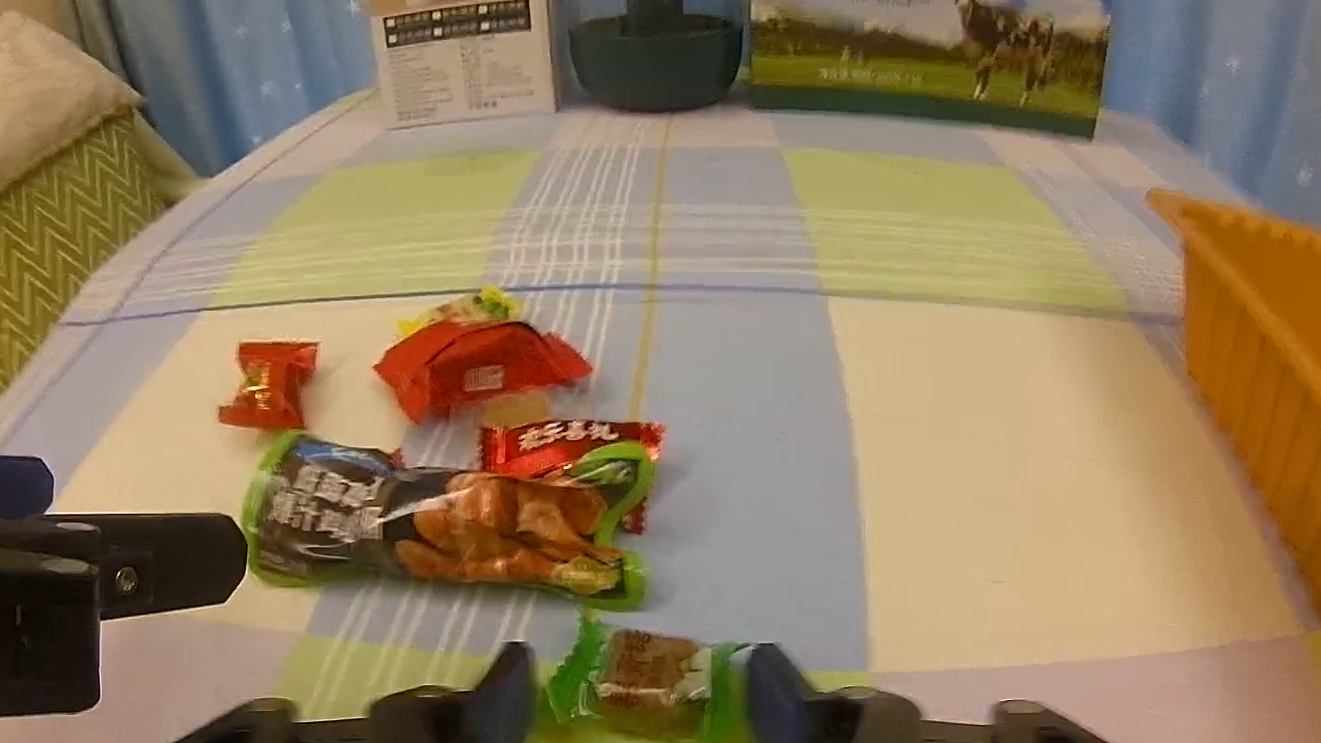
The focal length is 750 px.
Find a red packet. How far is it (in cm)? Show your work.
Pixel: (532, 451)
Edges: (480, 455), (663, 437)
Size in pixels = sqrt((663 - 480)^2 + (455 - 437)^2) = 184 px
Real size: about 5.3 cm
Depth = focal length * real size / size in pixels = 750 * 5.3 / 184 = 21.6 cm
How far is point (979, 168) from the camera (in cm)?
39.7
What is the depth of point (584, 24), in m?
0.476
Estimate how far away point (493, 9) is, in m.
0.445
